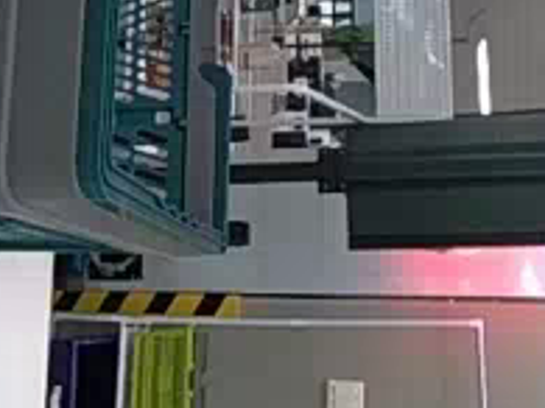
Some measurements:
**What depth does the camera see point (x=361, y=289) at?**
In this image, the depth of point (x=361, y=289) is roughly 2.24 m.

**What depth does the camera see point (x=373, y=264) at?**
In this image, the depth of point (x=373, y=264) is roughly 2.24 m.

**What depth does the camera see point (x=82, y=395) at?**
In this image, the depth of point (x=82, y=395) is roughly 1.91 m.

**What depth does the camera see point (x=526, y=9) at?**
In this image, the depth of point (x=526, y=9) is roughly 5.11 m.

